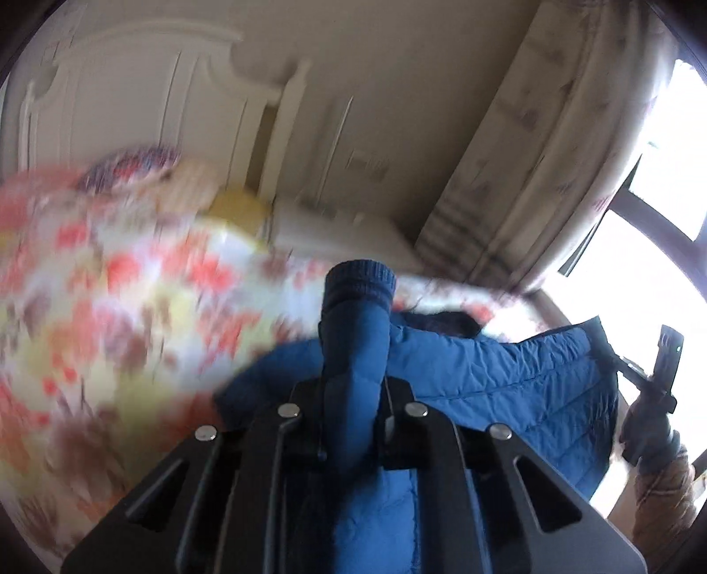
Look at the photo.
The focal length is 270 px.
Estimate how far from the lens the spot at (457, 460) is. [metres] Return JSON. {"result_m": 0.054}
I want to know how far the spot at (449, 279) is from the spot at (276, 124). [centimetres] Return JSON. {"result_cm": 87.2}
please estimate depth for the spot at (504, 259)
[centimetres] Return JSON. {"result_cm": 78.3}
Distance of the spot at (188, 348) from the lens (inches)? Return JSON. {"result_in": 9.4}
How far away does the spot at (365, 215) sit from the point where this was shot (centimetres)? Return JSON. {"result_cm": 116.8}
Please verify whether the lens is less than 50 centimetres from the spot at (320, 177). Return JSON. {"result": false}
